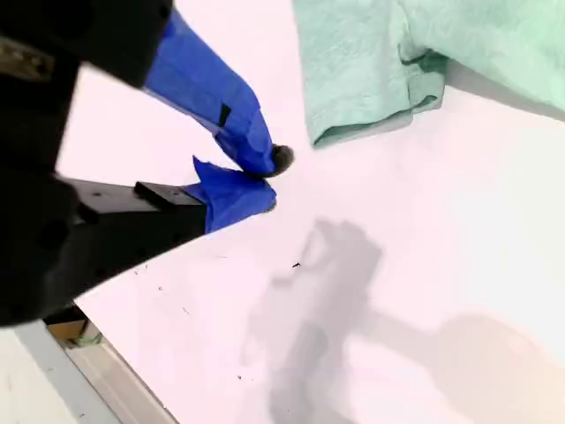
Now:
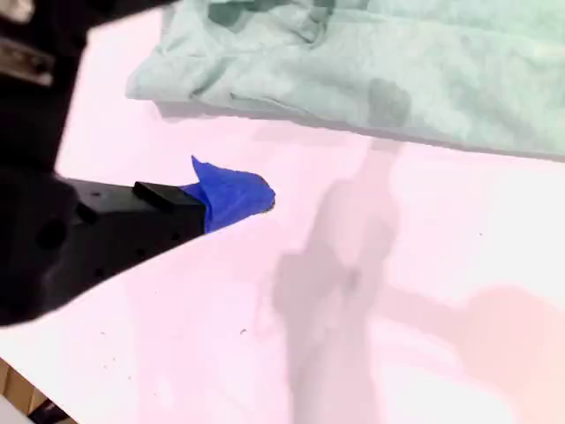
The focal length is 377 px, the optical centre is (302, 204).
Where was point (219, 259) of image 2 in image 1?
[300, 208]
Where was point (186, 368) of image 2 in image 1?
[233, 312]
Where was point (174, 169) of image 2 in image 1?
[270, 105]
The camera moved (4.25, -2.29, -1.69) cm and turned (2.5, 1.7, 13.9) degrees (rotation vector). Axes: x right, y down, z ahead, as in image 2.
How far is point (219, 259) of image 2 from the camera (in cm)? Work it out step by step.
Match in image 1: (300, 208)
Lens distortion: small
Without the rotation = (300, 208) rotated by (-2.5, -1.7, -13.9) degrees = (292, 226)
Shift in x = 292 − 219 = 73 px
Pixels from centre = 292 − 302 = -10 px
Depth = (focal length × move right − pixels from centre × move ahead) / shift = (377 × 4.25 − (-10) × (-1.69)) / 73 = (1602.25 − 16.9) / 73 = 1585.35 / 73 = 21.7 cm
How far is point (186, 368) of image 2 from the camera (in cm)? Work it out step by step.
Match in image 1: (233, 312)
Lens distortion: too large to triangulate
Estimated depth ≈ 23.3 cm
